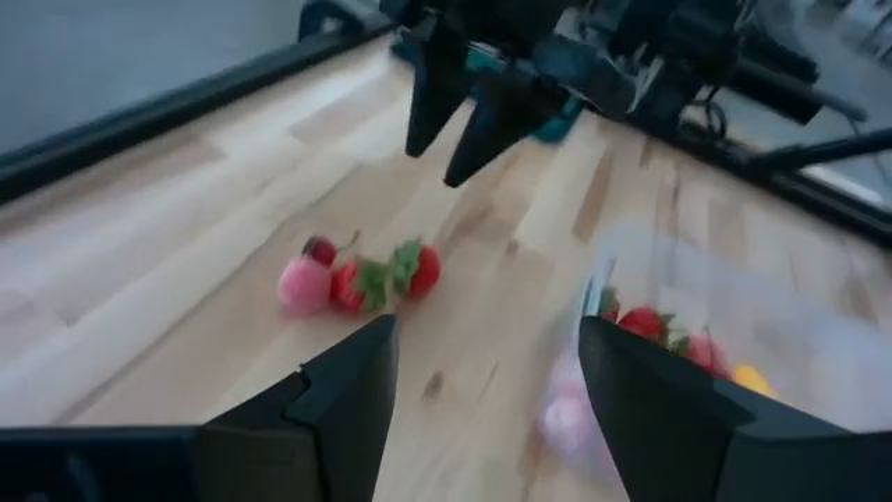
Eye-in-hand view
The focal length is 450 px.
Which sideways move, left or right, lines the gripper up with the pink fruit at pixel 304,280? Answer: left
Name the horizontal side of the gripper, as seen in the picture, where the red strawberry at pixel 413,258 is. Answer: left
